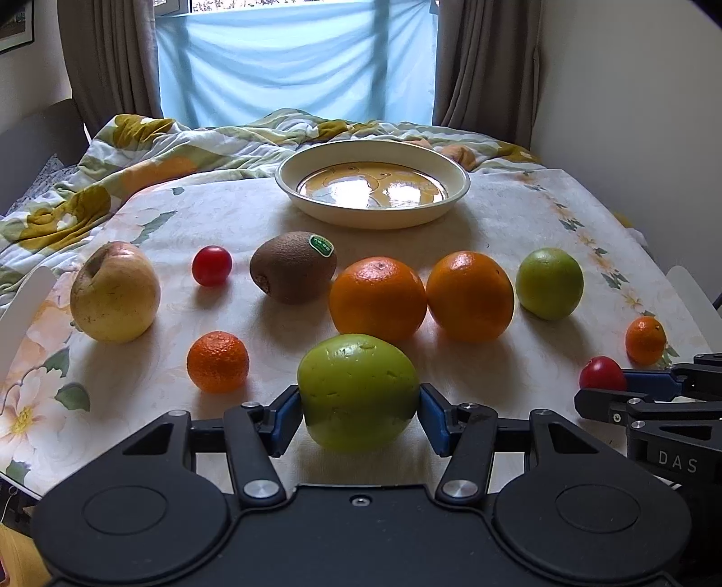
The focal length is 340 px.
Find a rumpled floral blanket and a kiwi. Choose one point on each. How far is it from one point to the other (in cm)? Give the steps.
Rumpled floral blanket: at (149, 153), depth ≈ 77.6 cm
Kiwi: at (293, 266), depth ≈ 20.3 cm
Gap across the image ≈ 74.6 cm
Depth gap = 77.6 − 20.3 = 57.3 cm
Straight-line distance = √(gap across the image² + depth gap²) = √(74.6² + 57.3²) = 94.1 cm
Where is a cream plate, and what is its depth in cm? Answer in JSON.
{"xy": [373, 180], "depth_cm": 35.4}
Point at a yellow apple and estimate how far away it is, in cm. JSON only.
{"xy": [115, 298], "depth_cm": 16.5}
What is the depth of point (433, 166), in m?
0.358
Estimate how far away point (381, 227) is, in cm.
27.5
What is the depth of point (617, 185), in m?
0.734
